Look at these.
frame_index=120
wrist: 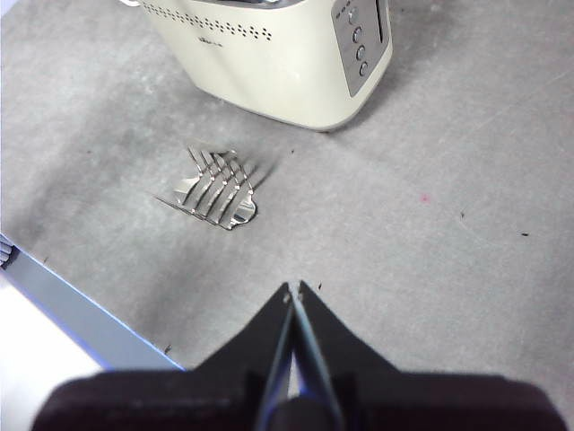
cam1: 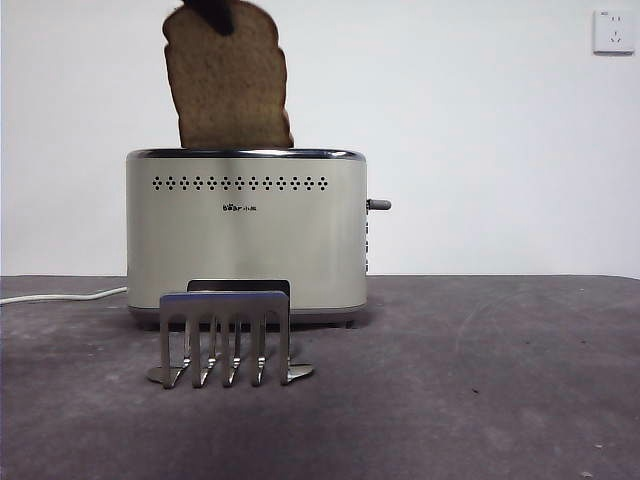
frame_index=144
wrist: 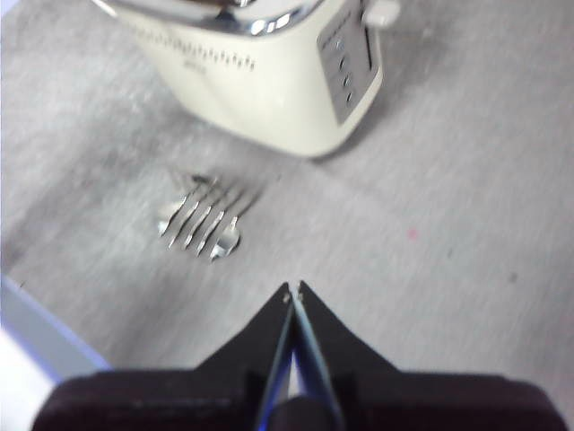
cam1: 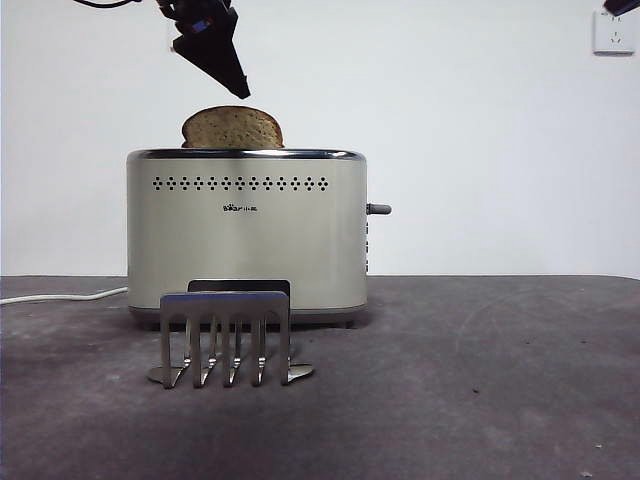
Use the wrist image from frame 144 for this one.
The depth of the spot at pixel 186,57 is 14.8 in.
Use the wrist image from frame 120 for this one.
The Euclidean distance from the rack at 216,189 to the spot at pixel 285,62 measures 6.8 in.
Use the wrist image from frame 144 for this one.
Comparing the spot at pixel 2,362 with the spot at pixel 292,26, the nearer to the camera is the spot at pixel 292,26.
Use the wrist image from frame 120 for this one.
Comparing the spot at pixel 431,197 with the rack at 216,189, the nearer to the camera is the spot at pixel 431,197.
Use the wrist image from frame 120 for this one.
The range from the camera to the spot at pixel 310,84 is 15.0 in.
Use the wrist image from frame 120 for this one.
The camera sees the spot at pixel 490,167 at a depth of 15.2 in.
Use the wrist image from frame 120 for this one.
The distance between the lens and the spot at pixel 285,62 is 14.2 in.
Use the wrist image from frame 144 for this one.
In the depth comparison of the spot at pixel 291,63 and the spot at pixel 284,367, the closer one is the spot at pixel 284,367.
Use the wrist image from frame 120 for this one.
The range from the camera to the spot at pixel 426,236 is 14.8 in.
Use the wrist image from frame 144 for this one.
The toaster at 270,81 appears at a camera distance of 13.3 in.
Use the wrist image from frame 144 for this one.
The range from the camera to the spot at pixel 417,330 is 13.4 in.
